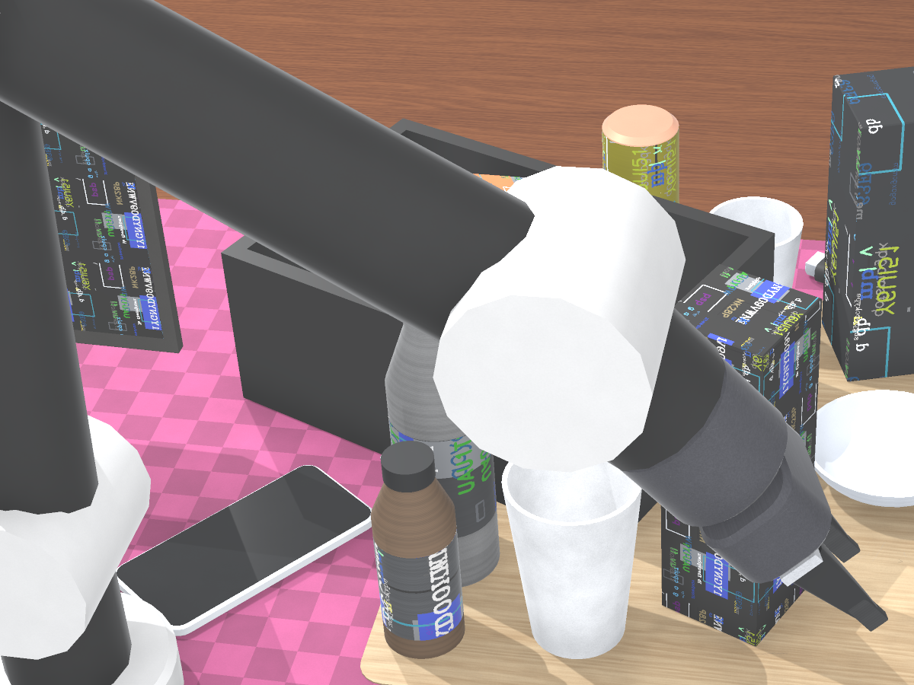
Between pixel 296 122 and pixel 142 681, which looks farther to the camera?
pixel 142 681

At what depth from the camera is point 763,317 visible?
1.136m

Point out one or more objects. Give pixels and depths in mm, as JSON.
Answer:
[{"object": "phone", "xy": [245, 548], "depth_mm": 1321}, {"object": "cup", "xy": [574, 555], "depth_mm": 1174}]

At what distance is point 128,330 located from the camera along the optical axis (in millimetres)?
1377

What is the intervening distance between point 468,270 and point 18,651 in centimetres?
39.1

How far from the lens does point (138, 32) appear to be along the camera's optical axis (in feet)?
3.015

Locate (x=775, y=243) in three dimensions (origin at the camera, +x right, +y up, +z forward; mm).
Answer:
(221, 68, 1471)

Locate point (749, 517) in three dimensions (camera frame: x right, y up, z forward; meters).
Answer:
(0.133, -0.080, 0.964)

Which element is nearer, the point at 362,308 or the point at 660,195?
the point at 362,308

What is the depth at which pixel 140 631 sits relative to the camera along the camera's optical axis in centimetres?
122.7

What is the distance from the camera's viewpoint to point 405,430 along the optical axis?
4.022 ft

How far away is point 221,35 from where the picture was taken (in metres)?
3.338

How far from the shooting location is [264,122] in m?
0.911

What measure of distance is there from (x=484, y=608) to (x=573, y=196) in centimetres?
41.2

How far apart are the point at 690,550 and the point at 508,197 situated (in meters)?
0.365

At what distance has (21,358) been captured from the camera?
104.7cm

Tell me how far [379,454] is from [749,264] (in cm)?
27.3

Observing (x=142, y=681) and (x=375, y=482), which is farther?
(x=375, y=482)
